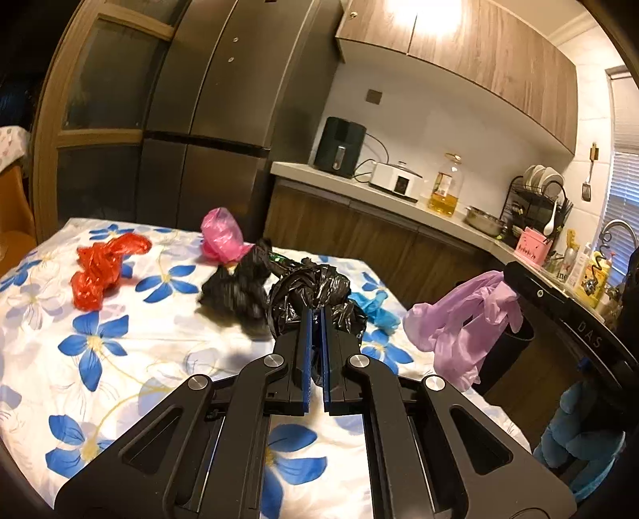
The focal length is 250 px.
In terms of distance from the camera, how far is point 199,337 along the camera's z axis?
238 millimetres

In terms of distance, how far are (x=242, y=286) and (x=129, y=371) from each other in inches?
6.48

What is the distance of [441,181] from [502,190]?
1.870ft

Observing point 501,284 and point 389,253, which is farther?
point 389,253

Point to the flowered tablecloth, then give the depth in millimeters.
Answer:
(120,359), 162 millimeters

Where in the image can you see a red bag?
[100,268]

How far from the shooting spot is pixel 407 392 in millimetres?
69

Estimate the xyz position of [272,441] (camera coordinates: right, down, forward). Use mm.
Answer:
(-38, 161, 161)

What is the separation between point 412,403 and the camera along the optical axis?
6.4 centimetres

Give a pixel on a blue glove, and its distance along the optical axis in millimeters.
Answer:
(376, 310), 384 millimeters

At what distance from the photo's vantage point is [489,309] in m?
0.140

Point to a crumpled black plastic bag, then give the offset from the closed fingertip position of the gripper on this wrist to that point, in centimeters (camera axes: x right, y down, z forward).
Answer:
(312,290), offset (-0.2, -1.5, 0.6)

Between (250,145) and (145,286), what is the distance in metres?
0.692

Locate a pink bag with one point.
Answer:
(220, 236)

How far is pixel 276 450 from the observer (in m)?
0.153

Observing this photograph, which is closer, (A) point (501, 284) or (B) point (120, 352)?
(A) point (501, 284)

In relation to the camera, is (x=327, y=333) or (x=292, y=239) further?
(x=292, y=239)

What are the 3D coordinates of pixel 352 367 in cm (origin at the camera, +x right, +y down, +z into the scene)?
(1.2, 3.9, 7.6)

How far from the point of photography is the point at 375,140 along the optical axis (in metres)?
1.302

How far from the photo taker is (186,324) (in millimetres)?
247

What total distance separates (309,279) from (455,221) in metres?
1.118

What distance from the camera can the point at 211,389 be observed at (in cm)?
6.4
